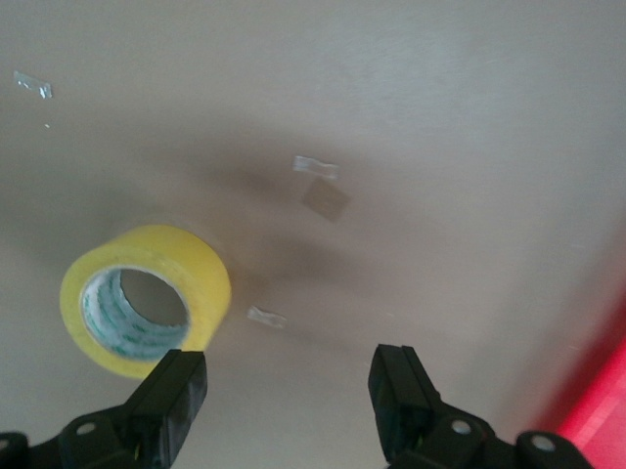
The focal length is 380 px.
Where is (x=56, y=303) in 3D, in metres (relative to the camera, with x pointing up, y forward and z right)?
(-0.059, 0.325, -0.225)

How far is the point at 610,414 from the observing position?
31.5cm

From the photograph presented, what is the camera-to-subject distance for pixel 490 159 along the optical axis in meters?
0.263

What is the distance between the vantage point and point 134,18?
0.250 metres

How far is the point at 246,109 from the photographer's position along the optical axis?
0.865 feet

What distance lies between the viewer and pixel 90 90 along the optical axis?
267 mm

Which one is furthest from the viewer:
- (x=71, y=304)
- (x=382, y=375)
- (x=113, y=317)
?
(x=113, y=317)

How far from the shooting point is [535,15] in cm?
23.4

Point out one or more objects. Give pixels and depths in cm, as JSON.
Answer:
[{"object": "tape", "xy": [147, 297], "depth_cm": 31.7}]

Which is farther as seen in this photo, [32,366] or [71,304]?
[32,366]

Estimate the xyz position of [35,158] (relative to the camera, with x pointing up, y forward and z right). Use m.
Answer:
(0.059, 0.286, -0.213)

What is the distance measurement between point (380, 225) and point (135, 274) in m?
0.203

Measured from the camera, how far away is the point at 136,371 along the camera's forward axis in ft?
0.936

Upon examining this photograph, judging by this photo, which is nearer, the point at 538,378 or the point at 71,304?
the point at 71,304

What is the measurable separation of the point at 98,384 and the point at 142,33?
0.997 ft

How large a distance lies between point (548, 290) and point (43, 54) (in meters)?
0.407

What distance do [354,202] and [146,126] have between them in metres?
0.161

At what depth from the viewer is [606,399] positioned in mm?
297
